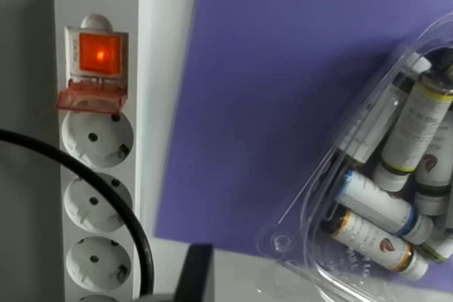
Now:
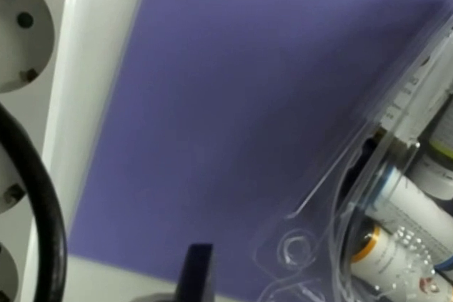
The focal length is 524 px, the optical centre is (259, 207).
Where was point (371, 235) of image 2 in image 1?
[343, 217]
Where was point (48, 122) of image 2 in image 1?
[136, 174]
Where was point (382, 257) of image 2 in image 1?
[352, 230]
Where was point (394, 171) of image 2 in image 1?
[355, 176]
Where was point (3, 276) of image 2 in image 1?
[121, 257]
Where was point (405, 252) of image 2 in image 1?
[368, 227]
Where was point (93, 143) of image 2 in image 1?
[163, 172]
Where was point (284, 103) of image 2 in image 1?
[281, 134]
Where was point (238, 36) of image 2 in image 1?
[246, 97]
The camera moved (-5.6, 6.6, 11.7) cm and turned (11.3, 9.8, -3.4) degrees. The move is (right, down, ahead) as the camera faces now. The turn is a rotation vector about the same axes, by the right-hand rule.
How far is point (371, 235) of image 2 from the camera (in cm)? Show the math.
Match in image 1: (343, 217)
Lens distortion: small
Without the rotation = (343, 217) rotated by (-11.3, -9.8, 3.4) degrees = (249, 324)
Parallax in x = 249 - 371 = -122 px
Pixels from centre = 249 - 259 = -10 px
Depth = (focal length * move right - pixels from centre * move ahead) / parallax = (524 * (-5.6) - (-10) * 11.7) / (-122) = (-2934.4 - (-117)) / (-122) = -2817.4 / (-122) = 23.1 cm
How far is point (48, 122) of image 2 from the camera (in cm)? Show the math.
Match in image 1: (136, 174)
Lens distortion: small
Without the rotation = (136, 174) rotated by (-11.3, -9.8, 3.4) degrees = (34, 269)
Parallax in y = 269 - 122 = 147 px
Pixels from centre = 269 - 207 = 62 px
Depth = (focal length * move down - pixels from centre * move ahead) / parallax = (524 * 6.6 - 62 * 11.7) / 147 = (3458.4 - 725.4) / 147 = 2733 / 147 = 18.6 cm
